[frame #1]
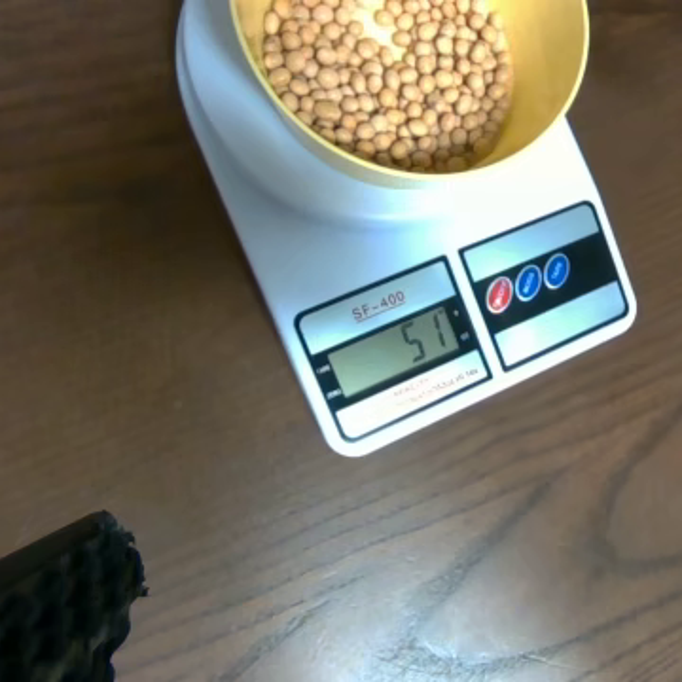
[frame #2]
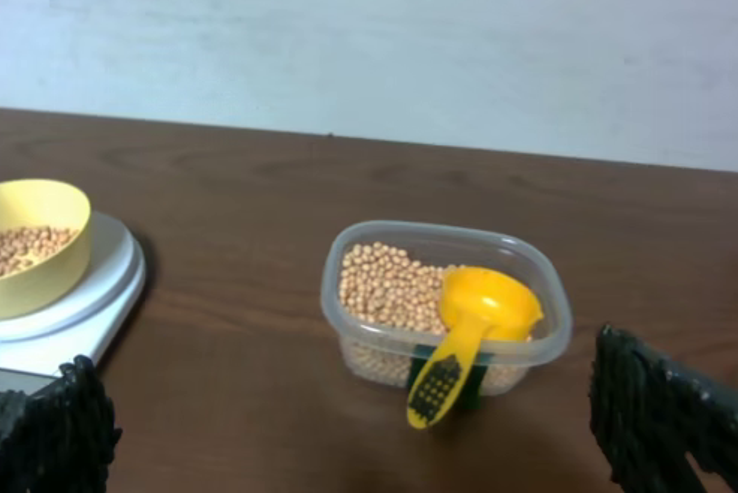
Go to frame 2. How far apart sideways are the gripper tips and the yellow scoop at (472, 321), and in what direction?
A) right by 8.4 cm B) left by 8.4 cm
A)
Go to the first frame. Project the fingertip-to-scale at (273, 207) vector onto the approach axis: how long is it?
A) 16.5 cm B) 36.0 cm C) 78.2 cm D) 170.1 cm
A)
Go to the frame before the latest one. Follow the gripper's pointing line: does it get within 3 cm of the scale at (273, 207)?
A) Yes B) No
B)
